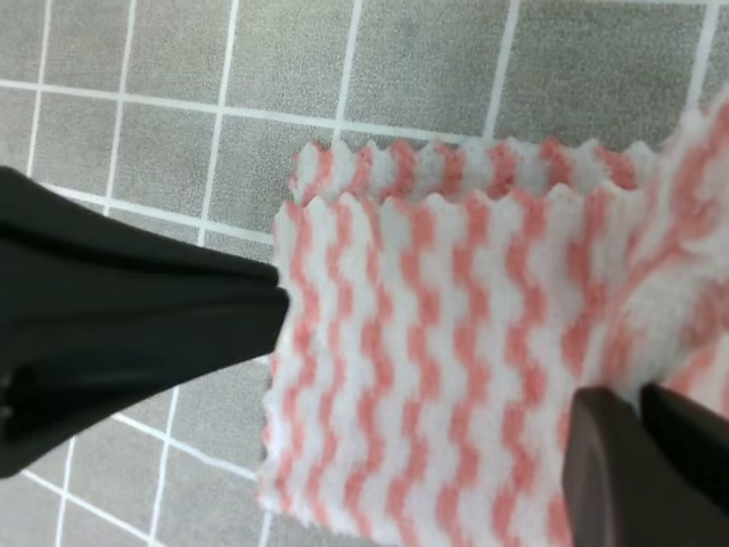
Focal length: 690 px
camera range to the surface at <545, 452> (centimeters) = 16.9
the surface at <344, 255> depth estimate (centimeters) = 20.7
the surface at <545, 452>–the surface at <514, 29> distance (centimeters) = 10.9
the surface at <653, 59> depth (centimeters) = 16.8
